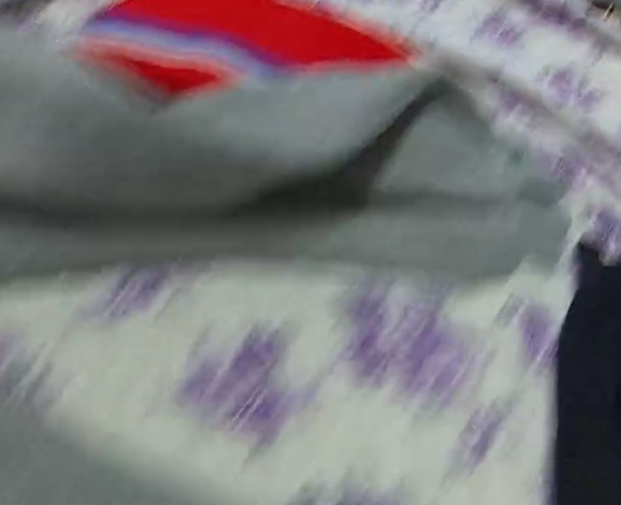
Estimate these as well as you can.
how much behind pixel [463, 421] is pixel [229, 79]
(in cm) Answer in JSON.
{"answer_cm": 9.2}
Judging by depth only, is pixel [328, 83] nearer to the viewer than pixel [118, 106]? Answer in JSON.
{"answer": false}
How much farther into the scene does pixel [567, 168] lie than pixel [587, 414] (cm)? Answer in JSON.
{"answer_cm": 15.5}
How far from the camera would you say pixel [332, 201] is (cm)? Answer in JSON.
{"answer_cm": 28.1}
